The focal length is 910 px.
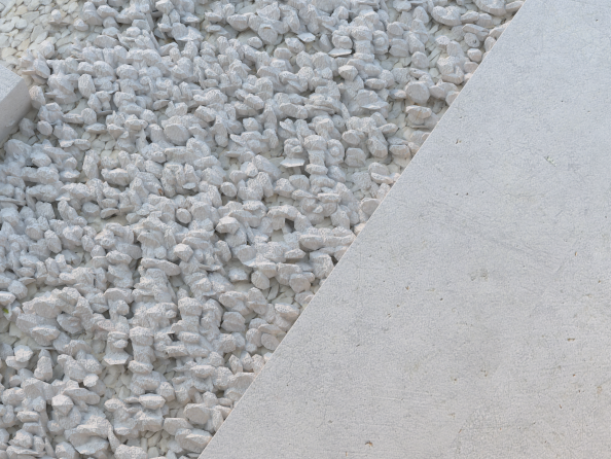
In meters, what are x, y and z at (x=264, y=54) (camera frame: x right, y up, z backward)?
(-0.10, 0.42, -2.22)

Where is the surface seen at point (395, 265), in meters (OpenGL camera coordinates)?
(0.19, -0.08, -1.98)

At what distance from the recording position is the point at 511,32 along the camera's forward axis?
227cm

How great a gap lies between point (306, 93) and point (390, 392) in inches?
30.7

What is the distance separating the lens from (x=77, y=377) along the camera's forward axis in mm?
1849

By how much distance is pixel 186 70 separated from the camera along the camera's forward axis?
2.19 meters

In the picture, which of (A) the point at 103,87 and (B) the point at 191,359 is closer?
(B) the point at 191,359

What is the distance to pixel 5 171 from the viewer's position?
204 centimetres

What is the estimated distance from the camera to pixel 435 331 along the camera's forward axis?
6.29ft

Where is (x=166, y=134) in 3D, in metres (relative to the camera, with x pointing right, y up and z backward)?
(-0.33, 0.22, -2.12)

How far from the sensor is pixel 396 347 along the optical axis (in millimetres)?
1897

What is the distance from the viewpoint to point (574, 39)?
7.45 feet

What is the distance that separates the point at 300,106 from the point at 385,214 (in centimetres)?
34

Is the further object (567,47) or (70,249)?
(567,47)

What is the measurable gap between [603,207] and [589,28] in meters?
0.49

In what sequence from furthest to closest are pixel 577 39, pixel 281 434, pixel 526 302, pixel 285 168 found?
1. pixel 577 39
2. pixel 285 168
3. pixel 526 302
4. pixel 281 434

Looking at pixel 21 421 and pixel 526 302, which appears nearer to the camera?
pixel 21 421

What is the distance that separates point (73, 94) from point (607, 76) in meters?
1.27

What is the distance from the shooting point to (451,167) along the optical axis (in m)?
2.09

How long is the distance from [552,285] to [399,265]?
33 cm

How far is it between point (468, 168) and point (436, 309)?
14.0 inches

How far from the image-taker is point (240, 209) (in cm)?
204

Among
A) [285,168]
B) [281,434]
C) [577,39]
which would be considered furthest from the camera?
[577,39]
